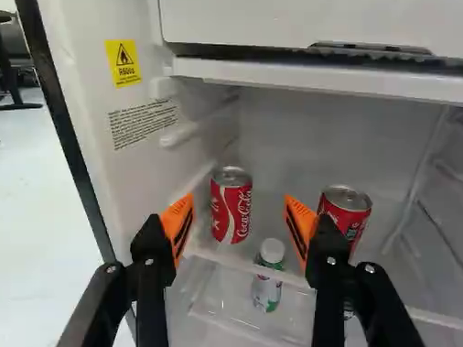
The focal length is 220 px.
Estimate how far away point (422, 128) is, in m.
0.398
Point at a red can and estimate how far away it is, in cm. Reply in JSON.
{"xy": [231, 207], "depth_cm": 28.9}
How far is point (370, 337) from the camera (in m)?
0.103
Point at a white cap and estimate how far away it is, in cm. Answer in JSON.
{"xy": [273, 251], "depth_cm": 35.5}
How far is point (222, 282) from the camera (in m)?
0.452
